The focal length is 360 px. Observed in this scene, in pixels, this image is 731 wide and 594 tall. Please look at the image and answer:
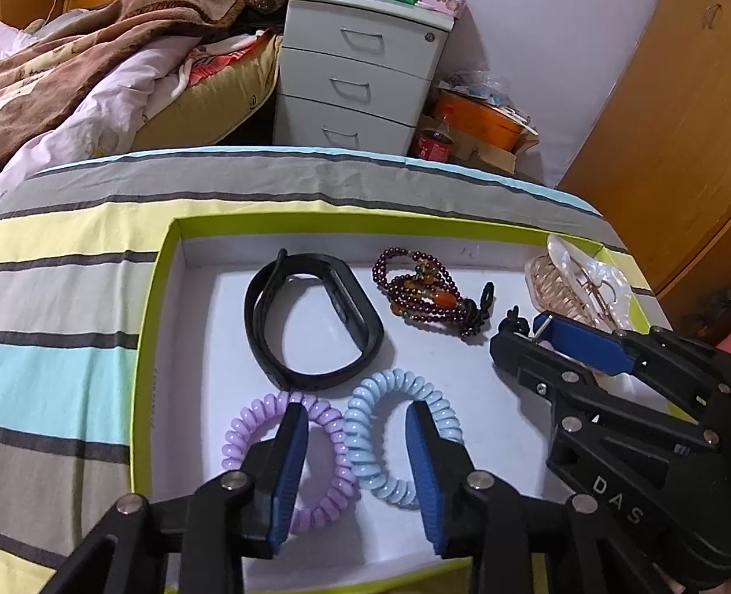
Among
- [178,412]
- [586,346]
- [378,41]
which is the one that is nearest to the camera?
[178,412]

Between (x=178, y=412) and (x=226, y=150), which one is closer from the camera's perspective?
(x=178, y=412)

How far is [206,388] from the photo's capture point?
0.131m

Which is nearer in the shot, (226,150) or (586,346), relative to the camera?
(586,346)

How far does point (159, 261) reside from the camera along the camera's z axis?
126mm

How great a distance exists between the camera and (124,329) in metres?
0.137

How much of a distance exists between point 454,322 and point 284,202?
124 mm

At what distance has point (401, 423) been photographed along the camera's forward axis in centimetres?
14.2

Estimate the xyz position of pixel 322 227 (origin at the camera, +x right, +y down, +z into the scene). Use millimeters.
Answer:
(-20, -33, 167)

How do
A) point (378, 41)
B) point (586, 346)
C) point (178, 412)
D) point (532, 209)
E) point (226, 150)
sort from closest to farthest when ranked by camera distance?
point (178, 412)
point (586, 346)
point (226, 150)
point (532, 209)
point (378, 41)

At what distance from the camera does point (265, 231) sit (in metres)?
0.161

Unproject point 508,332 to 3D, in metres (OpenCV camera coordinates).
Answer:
(0.066, 0.015, 0.153)

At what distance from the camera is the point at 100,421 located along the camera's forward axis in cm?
11.0

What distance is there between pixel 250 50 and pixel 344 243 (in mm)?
824

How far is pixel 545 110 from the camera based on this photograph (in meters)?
1.067

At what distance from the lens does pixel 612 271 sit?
182mm

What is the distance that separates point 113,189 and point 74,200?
0.032m

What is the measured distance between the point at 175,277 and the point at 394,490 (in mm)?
129

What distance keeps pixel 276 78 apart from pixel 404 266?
2.815 ft

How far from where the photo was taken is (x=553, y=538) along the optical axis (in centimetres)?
6.0

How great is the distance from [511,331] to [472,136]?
1.027m

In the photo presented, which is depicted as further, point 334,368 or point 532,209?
point 532,209

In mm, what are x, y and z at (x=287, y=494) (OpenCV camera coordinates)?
(-20, 50, 79)
